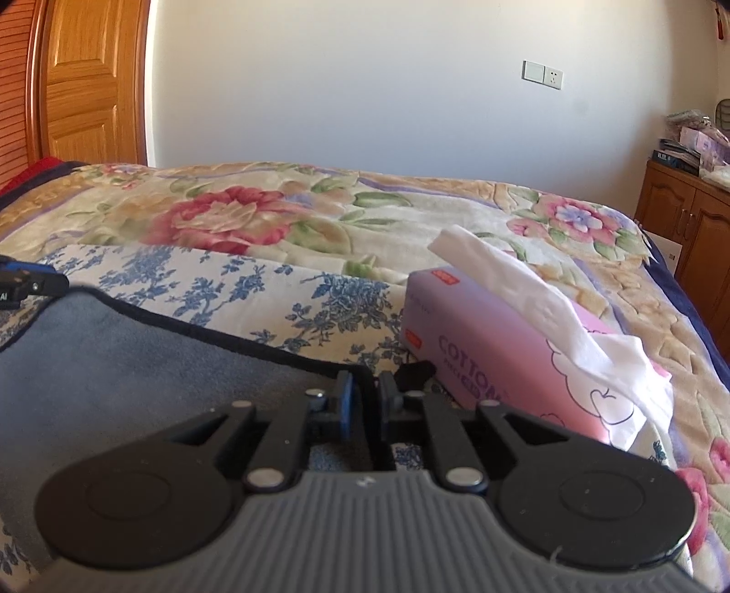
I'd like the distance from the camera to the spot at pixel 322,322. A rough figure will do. 243 millimetres
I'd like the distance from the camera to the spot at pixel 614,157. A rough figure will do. 1063 millimetres
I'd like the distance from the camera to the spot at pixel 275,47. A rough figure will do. 1134 millimetres
